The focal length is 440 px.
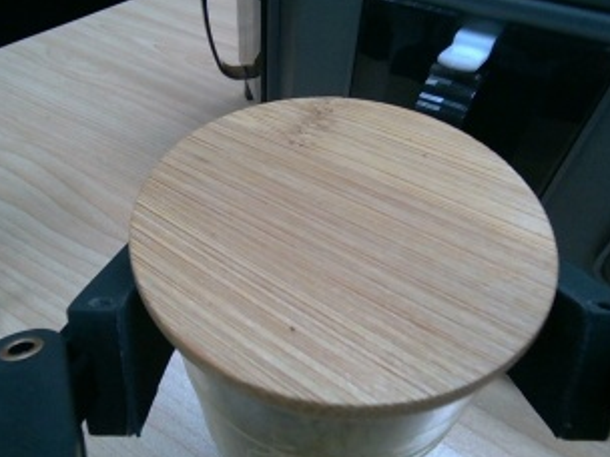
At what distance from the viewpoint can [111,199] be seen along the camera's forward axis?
0.25 meters

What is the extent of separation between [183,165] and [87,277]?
0.553 ft

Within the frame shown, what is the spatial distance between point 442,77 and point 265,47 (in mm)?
103

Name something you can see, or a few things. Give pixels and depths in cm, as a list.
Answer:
- round bamboo lid (346, 255): 5.5 cm

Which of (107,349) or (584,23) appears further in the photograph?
(584,23)

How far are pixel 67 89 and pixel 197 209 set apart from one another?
1.088ft

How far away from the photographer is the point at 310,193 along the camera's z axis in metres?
0.06

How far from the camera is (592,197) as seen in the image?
15.4cm

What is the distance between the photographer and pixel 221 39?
1.325 ft

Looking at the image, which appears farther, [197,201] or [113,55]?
[113,55]

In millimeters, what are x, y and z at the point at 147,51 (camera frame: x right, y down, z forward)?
(-139, -157, 378)

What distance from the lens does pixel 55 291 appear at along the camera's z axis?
0.20 m

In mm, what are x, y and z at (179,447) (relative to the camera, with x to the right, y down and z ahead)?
(-46, 80, 157)

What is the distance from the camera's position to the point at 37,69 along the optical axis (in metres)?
0.35

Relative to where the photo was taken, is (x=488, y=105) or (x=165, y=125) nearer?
(x=488, y=105)

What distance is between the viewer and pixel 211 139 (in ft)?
0.24

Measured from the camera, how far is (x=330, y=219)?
0.06 metres

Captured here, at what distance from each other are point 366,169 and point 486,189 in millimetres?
18
